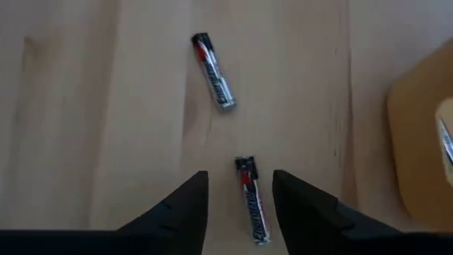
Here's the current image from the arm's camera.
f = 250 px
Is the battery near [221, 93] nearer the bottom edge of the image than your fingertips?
no
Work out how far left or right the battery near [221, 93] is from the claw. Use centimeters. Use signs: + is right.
-0.7
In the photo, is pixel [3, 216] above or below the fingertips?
below
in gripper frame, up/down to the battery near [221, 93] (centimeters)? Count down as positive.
-3.2
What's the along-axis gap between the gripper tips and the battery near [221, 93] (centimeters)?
3.1
